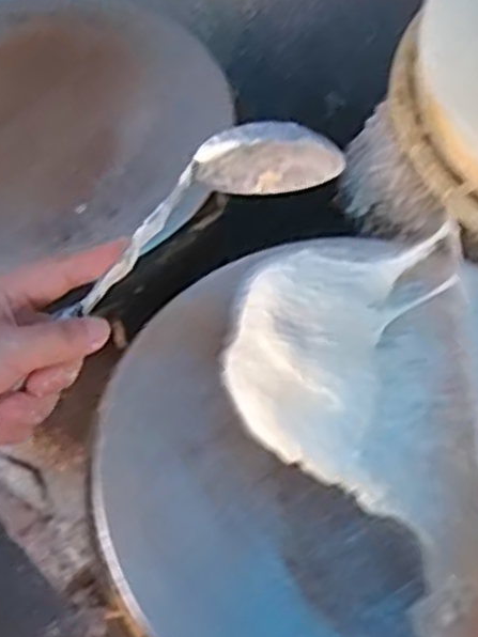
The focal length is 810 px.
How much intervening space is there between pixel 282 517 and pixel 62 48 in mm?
474

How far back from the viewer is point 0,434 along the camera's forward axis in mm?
404

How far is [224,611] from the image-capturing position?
1.640ft

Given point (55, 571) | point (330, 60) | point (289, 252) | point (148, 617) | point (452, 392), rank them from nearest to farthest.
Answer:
point (148, 617)
point (452, 392)
point (289, 252)
point (55, 571)
point (330, 60)

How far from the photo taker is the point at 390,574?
20.12 inches

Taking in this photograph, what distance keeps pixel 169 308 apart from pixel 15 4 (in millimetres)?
392

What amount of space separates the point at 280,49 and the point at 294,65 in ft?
0.103

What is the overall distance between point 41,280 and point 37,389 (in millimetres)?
56

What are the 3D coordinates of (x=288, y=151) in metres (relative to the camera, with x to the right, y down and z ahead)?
(0.031, -0.105, 0.514)

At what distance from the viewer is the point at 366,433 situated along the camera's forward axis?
0.549 metres

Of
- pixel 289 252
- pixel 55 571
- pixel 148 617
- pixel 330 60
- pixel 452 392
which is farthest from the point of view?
pixel 330 60

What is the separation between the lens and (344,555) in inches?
20.31

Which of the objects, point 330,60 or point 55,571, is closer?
point 55,571

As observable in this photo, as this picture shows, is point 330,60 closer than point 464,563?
No

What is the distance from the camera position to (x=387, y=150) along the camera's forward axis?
2.490 ft

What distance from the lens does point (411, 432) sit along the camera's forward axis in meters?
0.560

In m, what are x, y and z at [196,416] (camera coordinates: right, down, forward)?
(-0.030, 0.067, 0.559)

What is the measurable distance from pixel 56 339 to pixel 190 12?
834mm

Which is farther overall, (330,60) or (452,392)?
(330,60)

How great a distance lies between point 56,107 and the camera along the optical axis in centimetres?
70.9

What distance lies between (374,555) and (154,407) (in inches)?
6.89

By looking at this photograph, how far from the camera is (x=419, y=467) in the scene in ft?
1.793

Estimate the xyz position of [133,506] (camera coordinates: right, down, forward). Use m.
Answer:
(-0.069, 0.121, 0.524)
